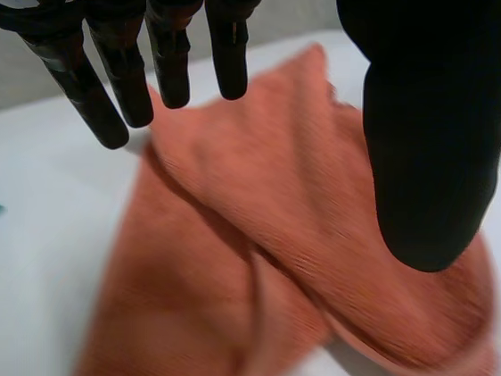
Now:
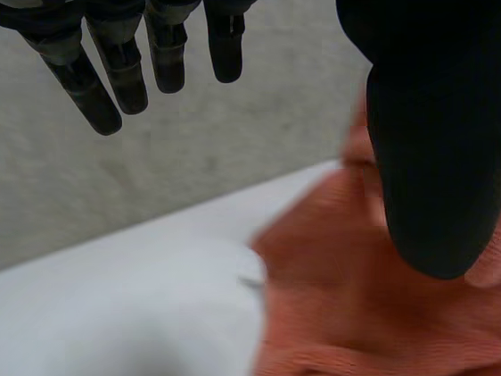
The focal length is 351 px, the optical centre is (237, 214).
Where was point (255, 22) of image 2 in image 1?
out of view
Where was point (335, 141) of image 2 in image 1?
[302, 14]
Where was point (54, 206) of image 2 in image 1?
[19, 55]
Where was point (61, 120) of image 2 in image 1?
out of view
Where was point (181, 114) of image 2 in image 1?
out of view
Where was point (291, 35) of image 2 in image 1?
out of view
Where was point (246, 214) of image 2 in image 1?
[204, 77]
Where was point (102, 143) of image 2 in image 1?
out of view
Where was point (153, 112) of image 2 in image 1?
out of view
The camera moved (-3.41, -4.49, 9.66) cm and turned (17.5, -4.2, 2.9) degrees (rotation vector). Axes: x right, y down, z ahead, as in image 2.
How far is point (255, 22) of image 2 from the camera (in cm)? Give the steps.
In image 1: out of view, so can't triangulate
Estimated depth ≈ 67.8 cm
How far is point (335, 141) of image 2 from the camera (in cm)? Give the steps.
In image 1: (302, 14)
Lens distortion: small
With the camera's turn undone = (302, 14) rotated by (-17.5, 4.2, -2.9) degrees = (313, 133)
Shift in x = 313 − 335 = -22 px
Pixels from centre = 313 − 237 = 76 px
Depth = (focal length × move right − pixels from centre × move ahead) / shift = (351 × (-3.41) − 76 × 9.66) / (-22) = (-1196.91 − 734.16) / (-22) = -1931.07 / (-22) = 87.8 cm
